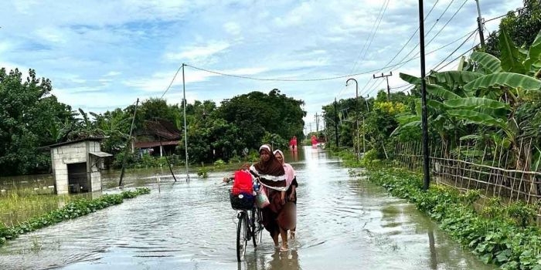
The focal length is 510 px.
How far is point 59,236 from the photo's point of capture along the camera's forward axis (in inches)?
454

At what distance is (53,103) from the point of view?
191ft

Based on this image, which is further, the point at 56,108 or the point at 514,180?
the point at 56,108

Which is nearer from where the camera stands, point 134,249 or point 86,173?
point 134,249

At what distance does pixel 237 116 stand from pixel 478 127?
44509 mm

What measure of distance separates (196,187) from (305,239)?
1545cm

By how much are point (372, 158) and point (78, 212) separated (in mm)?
21212

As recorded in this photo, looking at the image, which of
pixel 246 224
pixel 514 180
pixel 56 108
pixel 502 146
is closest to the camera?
pixel 246 224

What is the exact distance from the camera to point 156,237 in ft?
35.8

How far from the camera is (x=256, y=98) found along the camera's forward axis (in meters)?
77.2

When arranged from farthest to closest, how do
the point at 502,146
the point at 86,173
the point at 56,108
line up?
1. the point at 56,108
2. the point at 86,173
3. the point at 502,146

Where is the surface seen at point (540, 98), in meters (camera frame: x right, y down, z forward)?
(6.24, -0.85, 11.88)

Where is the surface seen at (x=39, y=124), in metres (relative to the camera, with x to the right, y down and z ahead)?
(-22.74, -1.03, 50.69)

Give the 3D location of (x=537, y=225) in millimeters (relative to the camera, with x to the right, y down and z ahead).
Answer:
(4479, 1523, 8625)

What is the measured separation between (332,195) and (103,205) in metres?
7.85

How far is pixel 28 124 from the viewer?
5041 centimetres

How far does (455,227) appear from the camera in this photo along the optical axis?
29.8 ft

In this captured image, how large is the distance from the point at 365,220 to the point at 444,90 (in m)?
5.30

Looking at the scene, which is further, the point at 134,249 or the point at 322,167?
the point at 322,167

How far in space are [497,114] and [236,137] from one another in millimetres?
44425

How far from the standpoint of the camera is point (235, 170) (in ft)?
129

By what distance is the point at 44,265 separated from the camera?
329 inches

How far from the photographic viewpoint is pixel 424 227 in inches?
397
